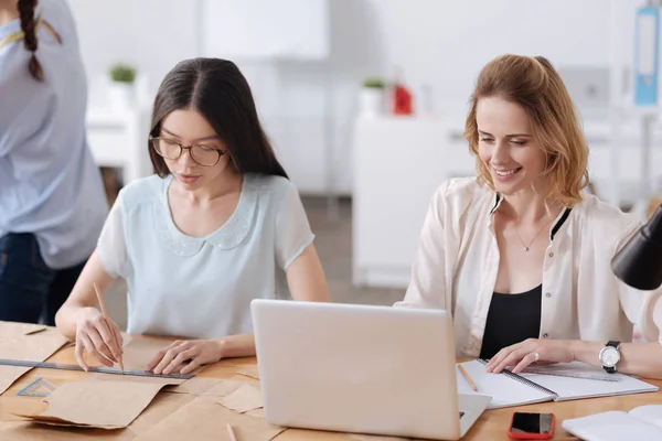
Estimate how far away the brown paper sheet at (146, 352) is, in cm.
276.3
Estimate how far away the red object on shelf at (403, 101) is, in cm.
617.8
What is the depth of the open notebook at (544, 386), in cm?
252.4
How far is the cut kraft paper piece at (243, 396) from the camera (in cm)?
248.8
